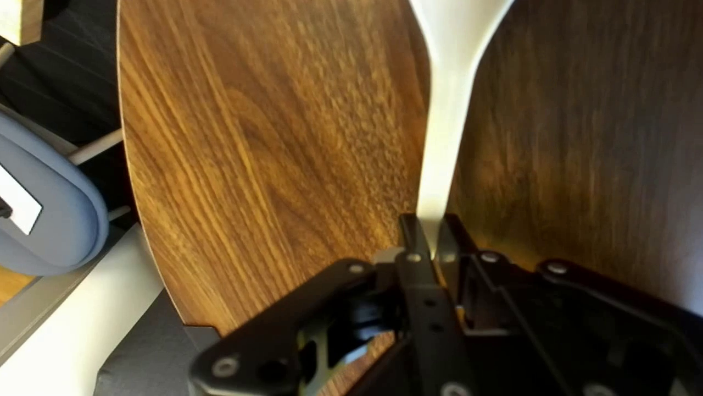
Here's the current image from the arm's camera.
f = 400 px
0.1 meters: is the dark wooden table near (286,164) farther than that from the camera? yes
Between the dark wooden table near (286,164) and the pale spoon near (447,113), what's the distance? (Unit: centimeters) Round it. 9 centimeters
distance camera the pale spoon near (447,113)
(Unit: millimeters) 144 millimeters
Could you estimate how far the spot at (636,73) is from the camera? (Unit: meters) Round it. 0.15 meters
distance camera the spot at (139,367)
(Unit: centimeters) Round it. 125 centimeters
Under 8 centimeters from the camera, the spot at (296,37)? no
